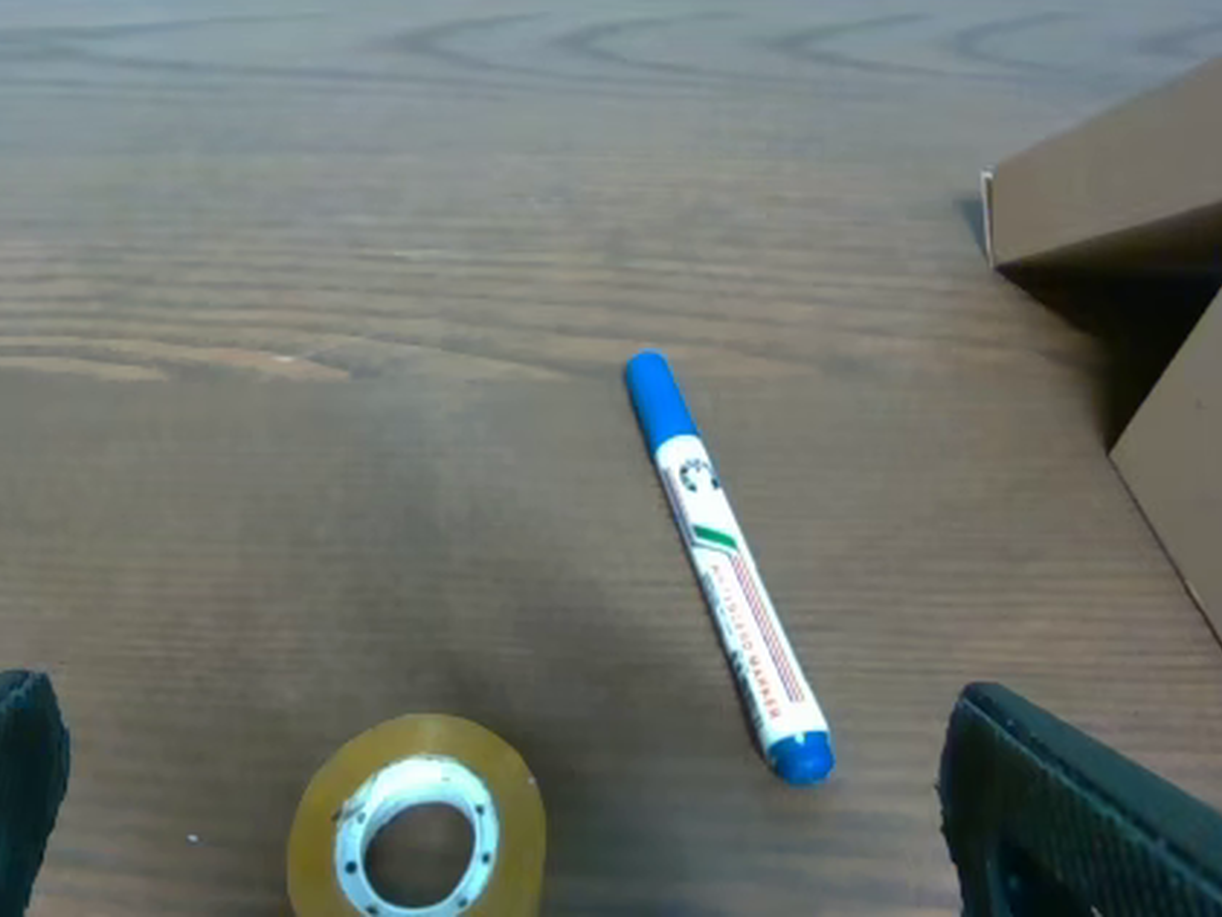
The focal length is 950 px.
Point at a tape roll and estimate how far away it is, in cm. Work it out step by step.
Pixel: (425, 758)
Edges: (297, 815), (541, 815)
Size in the image = 541 - 297 = 244 px
Actual size ≈ 5.3 cm
Distance = focal length · actual size / size in the image = 950 · 5.3 / 244 = 20.6 cm
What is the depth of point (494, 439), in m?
0.305
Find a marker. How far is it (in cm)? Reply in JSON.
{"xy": [773, 689], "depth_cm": 23.0}
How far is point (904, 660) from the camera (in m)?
0.250
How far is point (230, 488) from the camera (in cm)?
29.2
